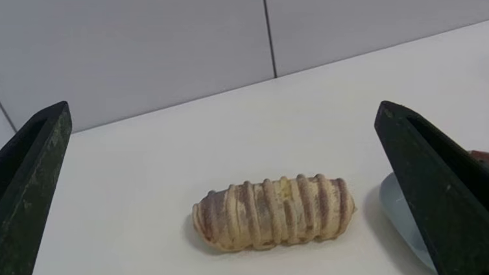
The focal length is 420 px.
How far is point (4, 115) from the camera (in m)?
0.619
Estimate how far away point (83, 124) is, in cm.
65.0
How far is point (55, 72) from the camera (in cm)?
59.3
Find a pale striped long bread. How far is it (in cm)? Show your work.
Position in the image: (285, 211)
Opposite edges: (193, 223), (353, 202)
Size in pixels = sqrt((353 - 193)^2 + (223 - 202)^2) = 161 px
True size ≈ 14.8 cm
Depth = focal length * true size / size in pixels = 420 * 14.8 / 161 = 38.6 cm
